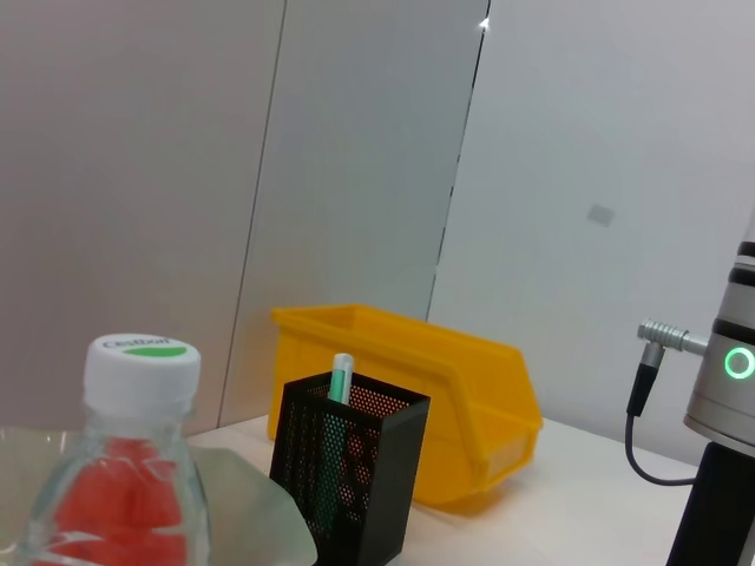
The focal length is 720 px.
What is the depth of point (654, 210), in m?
0.885
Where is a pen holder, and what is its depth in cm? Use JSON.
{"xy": [349, 480], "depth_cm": 43.0}
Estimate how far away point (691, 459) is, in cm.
87.1
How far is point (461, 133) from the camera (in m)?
0.976
